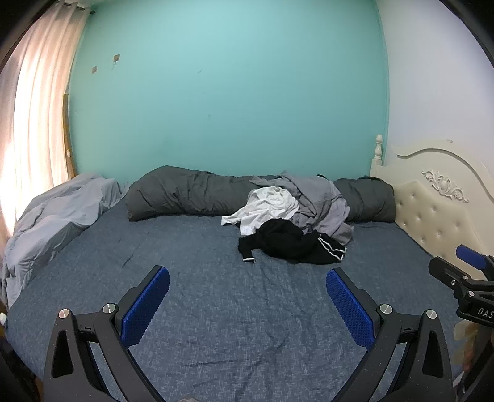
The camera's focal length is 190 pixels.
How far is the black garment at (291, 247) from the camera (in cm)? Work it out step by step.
Real size ≈ 16.6 cm
Opposite edges: (291, 261), (293, 223)
Size in the image = √((293 - 291)² + (261 - 223)²) = 38 px
Distance = focal length × real size / size in the image = 190 × 16.6 / 38 = 83.0 cm
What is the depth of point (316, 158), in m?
1.308
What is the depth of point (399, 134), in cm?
100.6
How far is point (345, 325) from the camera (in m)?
0.473
